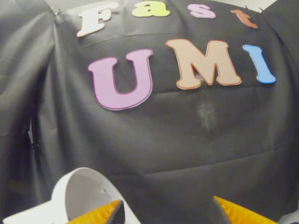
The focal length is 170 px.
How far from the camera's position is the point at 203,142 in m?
0.685

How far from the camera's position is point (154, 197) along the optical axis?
0.628 metres

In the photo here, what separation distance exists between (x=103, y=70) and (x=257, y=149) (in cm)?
87.3

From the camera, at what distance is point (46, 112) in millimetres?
673

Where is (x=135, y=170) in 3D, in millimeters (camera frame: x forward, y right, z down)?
(656, -62, 280)

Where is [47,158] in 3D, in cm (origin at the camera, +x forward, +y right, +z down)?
(61.4, -46.5, 20.9)

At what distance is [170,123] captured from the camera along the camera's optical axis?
0.707m

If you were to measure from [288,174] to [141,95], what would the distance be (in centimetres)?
96.2

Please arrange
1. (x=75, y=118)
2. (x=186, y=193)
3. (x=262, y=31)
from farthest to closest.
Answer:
1. (x=262, y=31)
2. (x=75, y=118)
3. (x=186, y=193)

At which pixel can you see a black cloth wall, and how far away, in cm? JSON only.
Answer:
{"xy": [168, 142], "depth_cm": 68.5}

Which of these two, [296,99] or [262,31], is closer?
[296,99]

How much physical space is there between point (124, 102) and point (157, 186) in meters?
0.445

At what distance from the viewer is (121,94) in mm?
738

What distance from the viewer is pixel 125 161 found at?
2.186ft

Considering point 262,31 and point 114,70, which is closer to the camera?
point 114,70

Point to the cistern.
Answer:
[29,223]

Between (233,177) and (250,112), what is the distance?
37.9 centimetres

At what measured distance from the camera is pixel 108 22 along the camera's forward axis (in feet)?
2.786

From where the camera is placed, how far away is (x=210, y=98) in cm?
74.0
